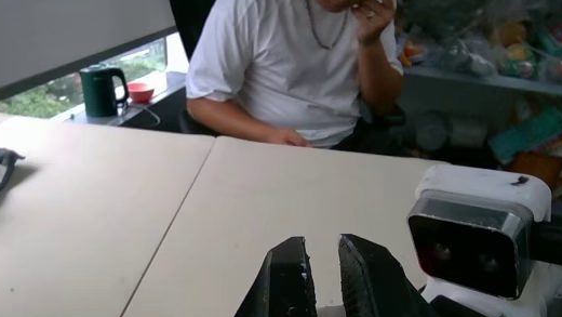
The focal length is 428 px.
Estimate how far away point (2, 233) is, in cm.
45.0
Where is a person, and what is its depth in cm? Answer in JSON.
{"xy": [297, 55], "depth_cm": 95.2}
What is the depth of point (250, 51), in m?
0.933
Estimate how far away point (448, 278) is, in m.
0.170
